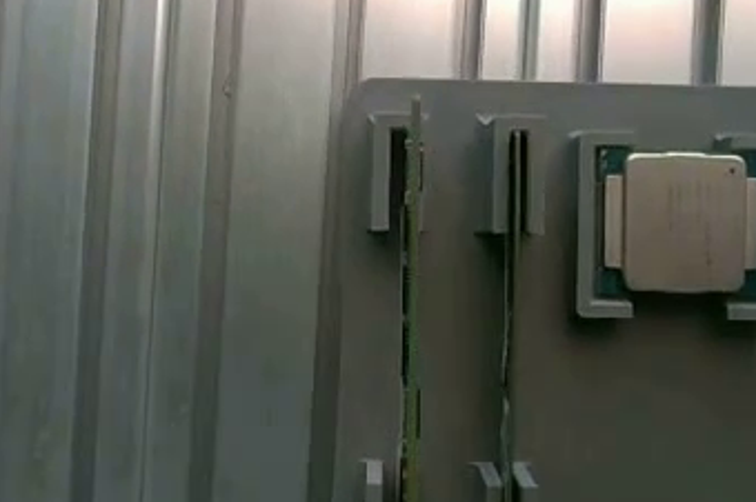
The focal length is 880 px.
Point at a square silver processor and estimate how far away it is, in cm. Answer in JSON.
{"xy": [685, 201], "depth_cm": 27.0}
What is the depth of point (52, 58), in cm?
29.1
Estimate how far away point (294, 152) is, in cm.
29.0
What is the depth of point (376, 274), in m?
0.286
